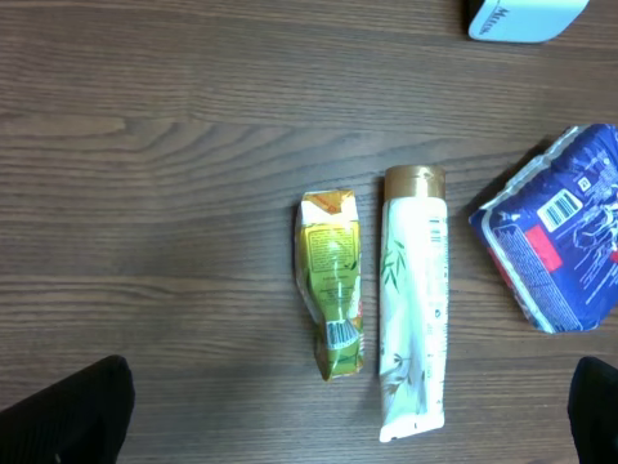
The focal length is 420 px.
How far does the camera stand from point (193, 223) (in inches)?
13.35

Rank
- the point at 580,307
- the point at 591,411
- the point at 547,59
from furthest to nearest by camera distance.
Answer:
the point at 547,59
the point at 580,307
the point at 591,411

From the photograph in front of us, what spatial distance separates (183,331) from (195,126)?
6.37 inches

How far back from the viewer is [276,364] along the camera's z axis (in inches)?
13.30

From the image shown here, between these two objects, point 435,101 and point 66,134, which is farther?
point 435,101

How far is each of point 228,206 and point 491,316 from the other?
243 mm

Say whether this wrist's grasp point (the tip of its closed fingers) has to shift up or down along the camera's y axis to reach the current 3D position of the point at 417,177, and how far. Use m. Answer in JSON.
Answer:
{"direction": "up", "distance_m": 0.075}

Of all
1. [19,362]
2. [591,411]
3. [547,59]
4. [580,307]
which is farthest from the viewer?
[547,59]

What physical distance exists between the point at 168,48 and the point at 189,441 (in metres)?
0.310

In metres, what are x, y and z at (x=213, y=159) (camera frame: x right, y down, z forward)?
(-0.076, -0.058, 0.343)

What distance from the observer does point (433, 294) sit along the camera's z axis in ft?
0.977

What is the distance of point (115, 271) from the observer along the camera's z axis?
333 mm

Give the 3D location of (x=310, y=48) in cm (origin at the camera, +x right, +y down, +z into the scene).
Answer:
(0.2, -15.5, 35.5)

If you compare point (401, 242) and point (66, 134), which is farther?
point (66, 134)

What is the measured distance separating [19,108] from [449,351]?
0.391 m

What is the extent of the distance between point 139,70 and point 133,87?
0.015 m

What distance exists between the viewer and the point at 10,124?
0.333m

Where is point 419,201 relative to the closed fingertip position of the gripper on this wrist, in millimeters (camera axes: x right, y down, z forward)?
(74, -57, 210)

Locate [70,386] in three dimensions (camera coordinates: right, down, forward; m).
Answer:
(-0.044, 0.029, 0.081)

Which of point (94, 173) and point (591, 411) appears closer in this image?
point (591, 411)

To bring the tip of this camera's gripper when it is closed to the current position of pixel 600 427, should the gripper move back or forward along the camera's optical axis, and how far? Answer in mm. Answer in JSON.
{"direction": "back", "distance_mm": 22}

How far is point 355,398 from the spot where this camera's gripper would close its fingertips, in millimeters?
269

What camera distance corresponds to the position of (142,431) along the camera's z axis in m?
0.328

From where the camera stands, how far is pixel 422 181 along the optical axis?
309 mm

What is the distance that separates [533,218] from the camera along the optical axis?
0.293 metres

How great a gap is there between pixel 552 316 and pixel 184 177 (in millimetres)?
310

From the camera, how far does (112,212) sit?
1.099 feet
